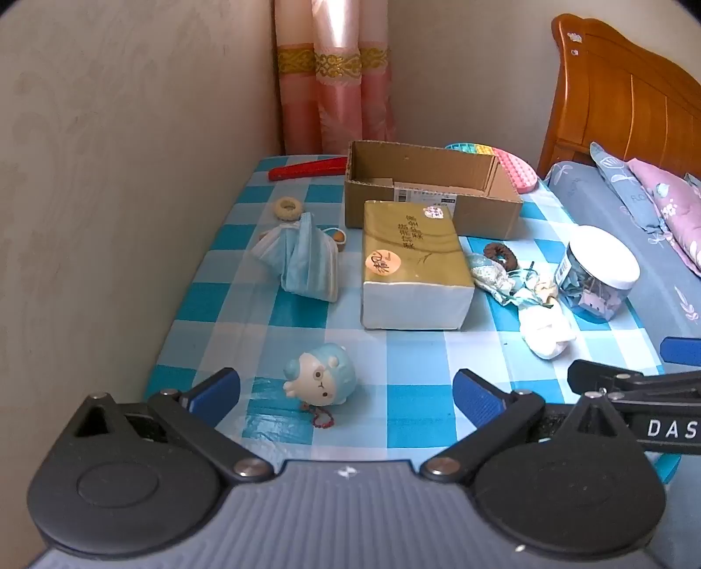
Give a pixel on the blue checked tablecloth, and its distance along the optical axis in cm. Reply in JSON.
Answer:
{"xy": [393, 350], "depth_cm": 28.7}

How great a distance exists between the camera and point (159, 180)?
26.6cm

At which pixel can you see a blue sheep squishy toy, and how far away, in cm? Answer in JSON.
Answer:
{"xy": [319, 379], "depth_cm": 22.1}

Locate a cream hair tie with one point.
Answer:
(286, 208)

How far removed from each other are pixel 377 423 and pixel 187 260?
269 millimetres

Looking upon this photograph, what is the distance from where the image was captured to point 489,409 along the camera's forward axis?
10.3 centimetres

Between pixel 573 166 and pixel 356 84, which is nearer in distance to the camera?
pixel 356 84

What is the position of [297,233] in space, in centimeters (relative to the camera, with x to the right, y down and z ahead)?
(-5.0, -6.2, 32.2)

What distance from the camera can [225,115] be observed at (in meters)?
0.39

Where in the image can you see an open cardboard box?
(432,188)

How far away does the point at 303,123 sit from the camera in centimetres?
66.1

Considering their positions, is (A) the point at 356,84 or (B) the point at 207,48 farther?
(A) the point at 356,84

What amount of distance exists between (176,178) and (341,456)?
1.023 ft

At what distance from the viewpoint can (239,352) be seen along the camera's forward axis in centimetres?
28.5

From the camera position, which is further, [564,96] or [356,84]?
[564,96]

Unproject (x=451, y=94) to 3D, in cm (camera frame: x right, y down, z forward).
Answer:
(39.6, -76.1, 102.0)

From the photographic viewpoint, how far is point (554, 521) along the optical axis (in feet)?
0.12

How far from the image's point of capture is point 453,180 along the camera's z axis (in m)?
0.48

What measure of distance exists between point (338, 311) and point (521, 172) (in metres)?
0.50

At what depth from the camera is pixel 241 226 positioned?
424 mm

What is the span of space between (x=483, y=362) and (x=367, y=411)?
0.381 feet

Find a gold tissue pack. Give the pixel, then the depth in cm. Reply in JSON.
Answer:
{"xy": [414, 262], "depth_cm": 27.5}
